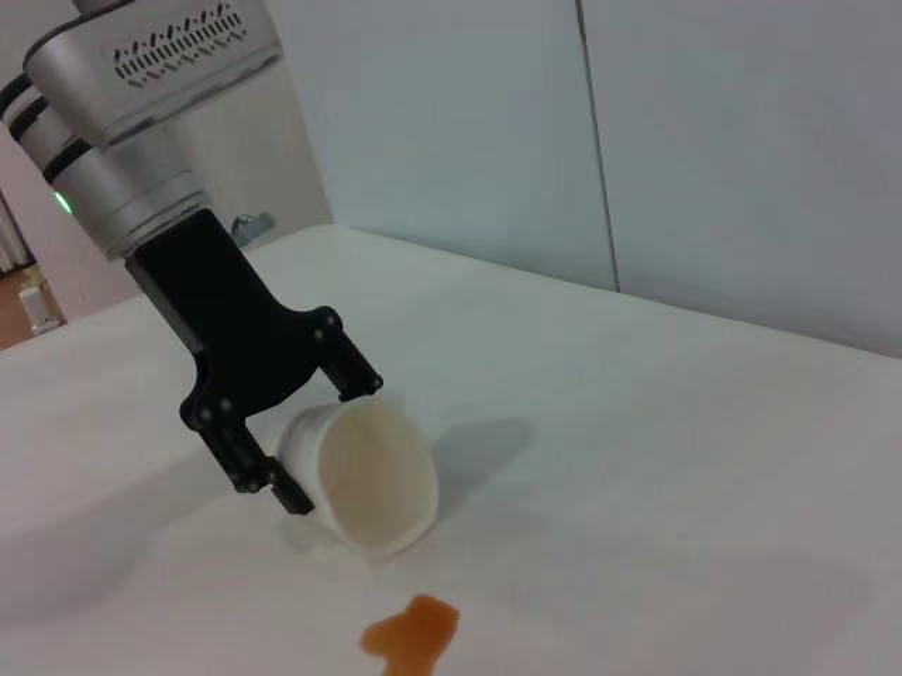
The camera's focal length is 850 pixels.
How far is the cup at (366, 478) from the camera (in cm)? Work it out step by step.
Physical size ≈ 8.2 cm
Edge pixels: (328, 405), (404, 548)
Size in pixels = √((404 - 328)² + (548 - 405)²) = 162 px
Depth = focal length · physical size / size in pixels = 850 · 8.2 / 162 = 43.0 cm
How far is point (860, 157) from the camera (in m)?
0.461
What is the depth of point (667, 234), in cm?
58.7
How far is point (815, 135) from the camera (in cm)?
47.5
